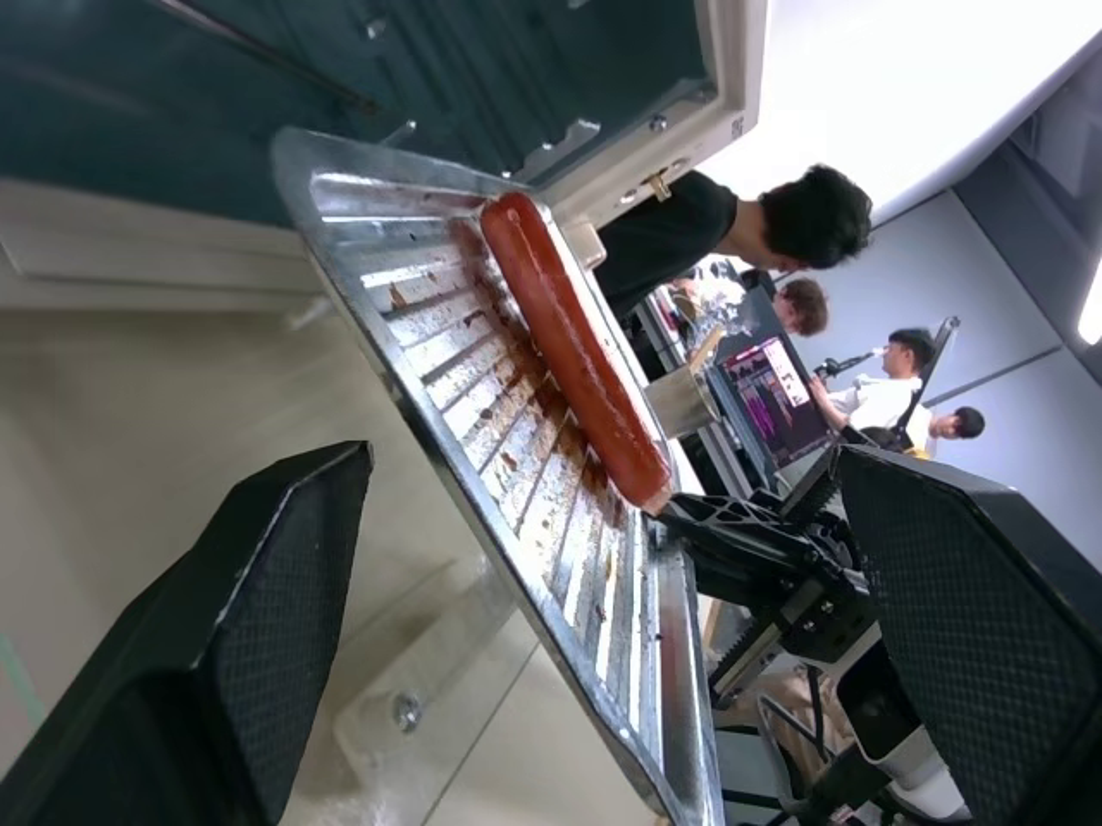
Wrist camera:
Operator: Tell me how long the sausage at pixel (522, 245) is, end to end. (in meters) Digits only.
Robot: 0.117
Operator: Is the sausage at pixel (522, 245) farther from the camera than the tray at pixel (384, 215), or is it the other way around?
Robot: sausage
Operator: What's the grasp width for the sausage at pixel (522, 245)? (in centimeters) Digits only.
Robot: 1.8
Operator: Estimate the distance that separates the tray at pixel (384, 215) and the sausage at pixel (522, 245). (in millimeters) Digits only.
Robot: 70
